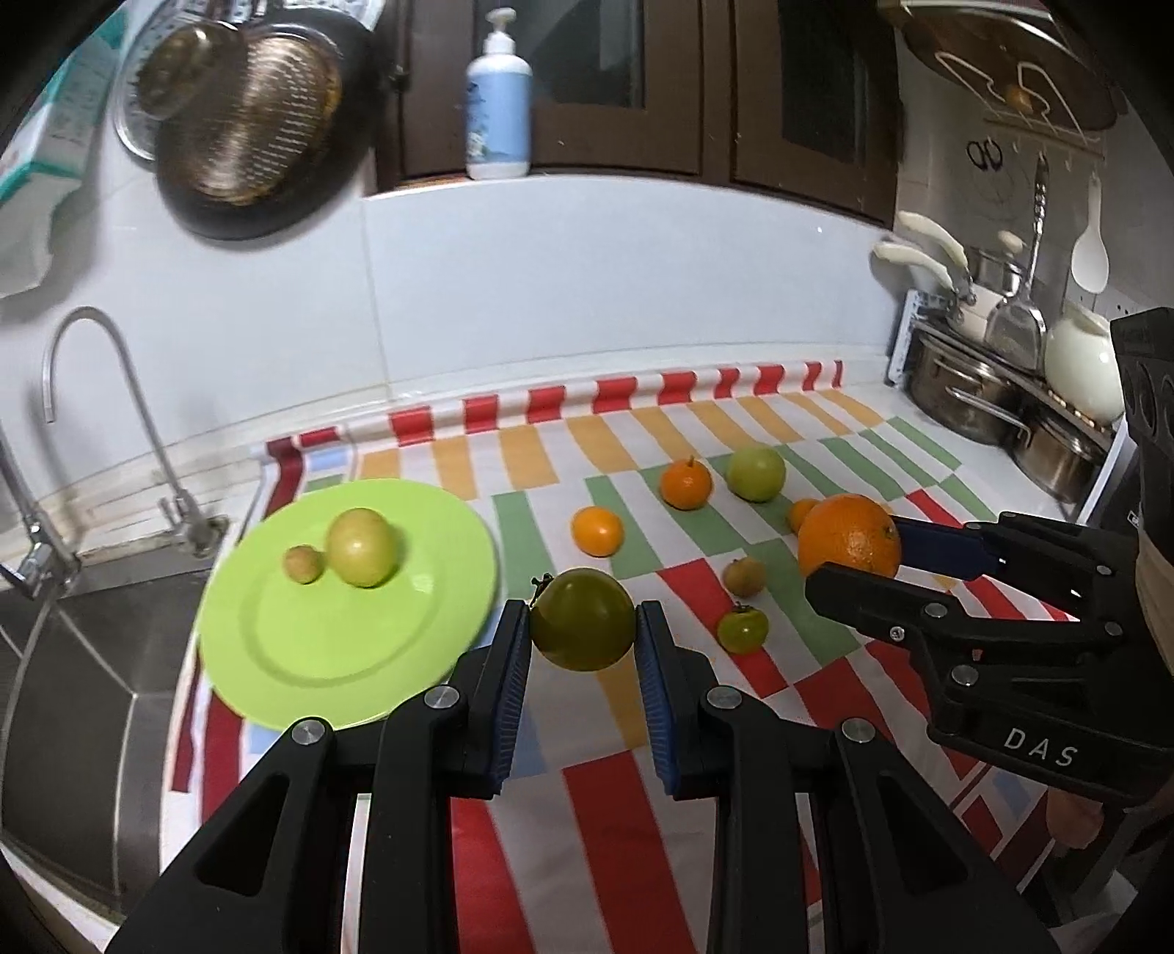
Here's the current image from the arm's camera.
- After a left-right flip of the image, is the green apple at (756,474) to the right or left of the small brownish fruit at (302,563)?
- left
- To slide the small brownish fruit at (302,563) until it touches the dark green round fruit at (583,621), which way, right or left, must the small brownish fruit at (302,563) be pushed as seen in the image?
- right
- To group a napkin with the lime-green plate at (293,661), which side of the photo, left or right, should it be placed on?
- left
- Picture this frame reflected across its vertical center line. On which side of the yellow-green apple at (363,549), left or right, does the dark green round fruit at (583,621) land?
- left
- If a divider were set up midway between the yellow-green apple at (363,549) and the green apple at (756,474), which compartment would the green apple at (756,474) end up in, from the camera's view: right or left?
- right
- Relative to the small green fruit at (743,630), does the green apple at (756,474) belong to the background or the foreground of the shot?
- the background
